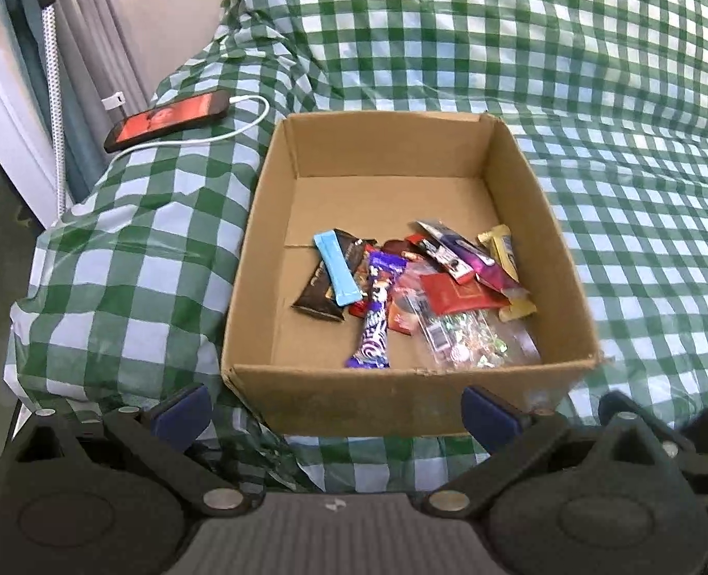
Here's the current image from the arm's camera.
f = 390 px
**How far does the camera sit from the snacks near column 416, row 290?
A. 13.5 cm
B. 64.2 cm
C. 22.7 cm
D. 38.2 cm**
D

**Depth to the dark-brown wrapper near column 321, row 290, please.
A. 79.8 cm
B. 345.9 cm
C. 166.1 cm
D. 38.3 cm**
D

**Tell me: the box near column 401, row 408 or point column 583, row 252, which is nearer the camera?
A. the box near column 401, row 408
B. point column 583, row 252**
A

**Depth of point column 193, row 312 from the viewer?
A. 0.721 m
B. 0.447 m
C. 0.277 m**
C

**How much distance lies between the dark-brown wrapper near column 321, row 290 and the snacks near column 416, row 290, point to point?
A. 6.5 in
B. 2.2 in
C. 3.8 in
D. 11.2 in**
C

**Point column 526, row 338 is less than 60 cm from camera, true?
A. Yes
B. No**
A

